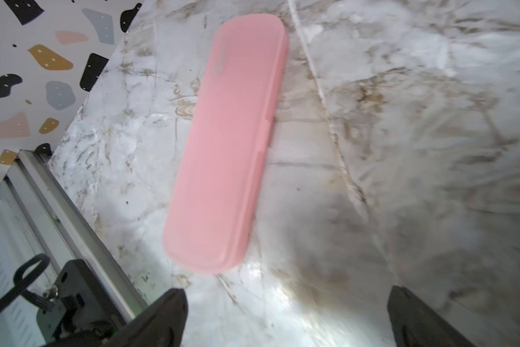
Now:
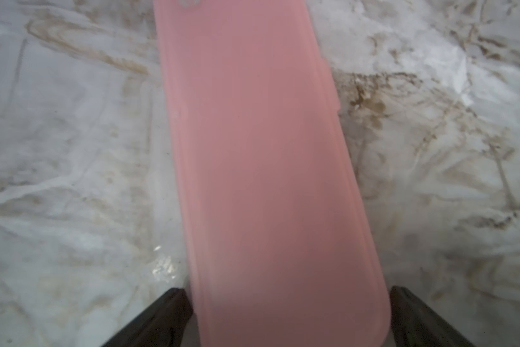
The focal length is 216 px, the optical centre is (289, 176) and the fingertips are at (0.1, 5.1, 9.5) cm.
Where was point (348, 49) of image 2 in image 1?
[351, 64]
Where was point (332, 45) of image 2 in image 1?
[339, 66]
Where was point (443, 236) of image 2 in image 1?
[440, 176]
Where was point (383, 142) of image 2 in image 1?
[385, 120]
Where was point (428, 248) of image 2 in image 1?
[429, 186]
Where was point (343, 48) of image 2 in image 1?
[347, 65]
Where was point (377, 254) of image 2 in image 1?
[389, 196]
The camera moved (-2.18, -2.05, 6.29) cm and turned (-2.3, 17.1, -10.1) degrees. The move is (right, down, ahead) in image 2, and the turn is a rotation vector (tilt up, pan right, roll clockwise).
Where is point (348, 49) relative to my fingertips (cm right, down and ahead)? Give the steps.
Same point in image 1: (351, 64)
Lens distortion: small
Corrected for the turn = (351, 64) rotated by (2.3, -17.1, 10.1) degrees = (304, 66)
Parallax in x = 304 - 348 = -44 px
Pixels from centre = 304 - 289 = 15 px
Depth = (focal length · move right - pixels from centre · move ahead) / parallax = (216 · (-2.18) - 15 · 6.29) / (-44) = (-470.88 - 94.35) / (-44) = -565.23 / (-44) = 12.8 cm
Right of the camera ≈ 3.6 cm
Down from the camera ≈ -7.0 cm
From the fingertips = (right, down, depth) - fingertips = (3.6, -7.0, 12.8) - (0.1, 5.1, 9.5) = (3.5, -12.1, 3.3) cm
Would closing now pinch that exact spot? no
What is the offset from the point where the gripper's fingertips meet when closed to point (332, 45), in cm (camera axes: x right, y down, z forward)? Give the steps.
Same point in image 1: (339, 66)
Lens distortion: small
Corrected for the turn = (339, 66) rotated by (2.3, -17.1, 10.1) degrees = (293, 64)
Parallax in x = 293 - 332 = -39 px
Pixels from centre = 293 - 289 = 4 px
Depth = (focal length · move right - pixels from centre · move ahead) / parallax = (216 · (-2.18) - 4 · 6.29) / (-39) = (-470.88 - 25.16) / (-39) = -496.04 / (-39) = 12.7 cm
Right of the camera ≈ 2.6 cm
Down from the camera ≈ -7.2 cm
From the fingertips = (right, down, depth) - fingertips = (2.6, -7.2, 12.7) - (0.1, 5.1, 9.5) = (2.5, -12.3, 3.2) cm
Would closing now pinch that exact spot? no
